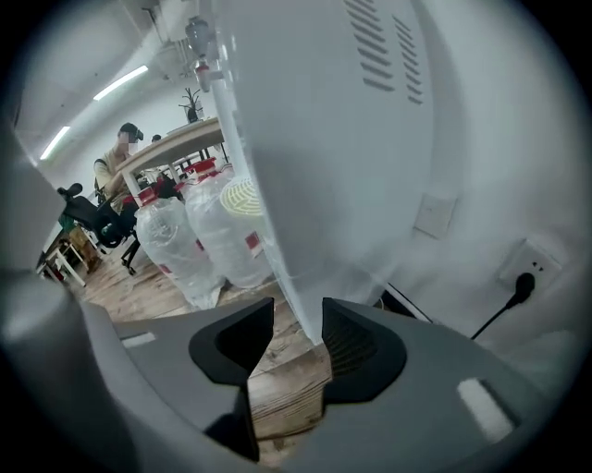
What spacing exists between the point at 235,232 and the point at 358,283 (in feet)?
1.24

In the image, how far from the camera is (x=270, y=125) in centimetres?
6.4

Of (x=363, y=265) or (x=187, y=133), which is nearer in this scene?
(x=363, y=265)

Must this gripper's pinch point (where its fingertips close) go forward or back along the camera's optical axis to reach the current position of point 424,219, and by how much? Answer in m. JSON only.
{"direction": "forward", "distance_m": 0.127}

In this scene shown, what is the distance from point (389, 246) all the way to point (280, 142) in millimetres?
228

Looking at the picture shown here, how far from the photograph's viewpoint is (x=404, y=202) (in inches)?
6.61

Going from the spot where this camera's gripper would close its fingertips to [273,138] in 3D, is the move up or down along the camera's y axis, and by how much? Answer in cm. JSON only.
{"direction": "up", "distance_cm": 10.6}

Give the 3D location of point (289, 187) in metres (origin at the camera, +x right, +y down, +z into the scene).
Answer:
(-0.006, -0.029, 0.086)

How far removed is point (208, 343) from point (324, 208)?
0.347 ft

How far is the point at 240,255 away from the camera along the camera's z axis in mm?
480

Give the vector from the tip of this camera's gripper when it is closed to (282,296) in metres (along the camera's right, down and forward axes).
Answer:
(-0.056, 0.190, 0.399)

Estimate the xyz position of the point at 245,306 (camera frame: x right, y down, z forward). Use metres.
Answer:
(-0.032, 0.044, 0.074)

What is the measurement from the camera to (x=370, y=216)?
0.14 meters

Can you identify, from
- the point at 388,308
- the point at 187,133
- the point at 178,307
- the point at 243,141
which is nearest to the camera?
the point at 243,141

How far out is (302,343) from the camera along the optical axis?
1.183 ft

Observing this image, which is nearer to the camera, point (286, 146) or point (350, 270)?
point (286, 146)

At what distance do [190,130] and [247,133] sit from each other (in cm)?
99.4

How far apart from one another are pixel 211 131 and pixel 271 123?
3.182 feet

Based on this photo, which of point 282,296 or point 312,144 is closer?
point 312,144

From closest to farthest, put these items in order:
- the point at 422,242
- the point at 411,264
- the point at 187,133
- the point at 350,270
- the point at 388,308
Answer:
the point at 350,270 < the point at 422,242 < the point at 411,264 < the point at 388,308 < the point at 187,133

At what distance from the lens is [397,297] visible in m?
0.35

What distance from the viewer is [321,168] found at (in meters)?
0.09

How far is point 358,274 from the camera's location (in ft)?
0.65

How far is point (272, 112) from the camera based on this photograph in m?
0.06

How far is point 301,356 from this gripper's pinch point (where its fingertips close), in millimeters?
382

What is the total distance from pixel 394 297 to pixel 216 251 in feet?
1.96

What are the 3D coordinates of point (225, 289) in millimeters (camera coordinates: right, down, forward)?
(-331, 255, 556)
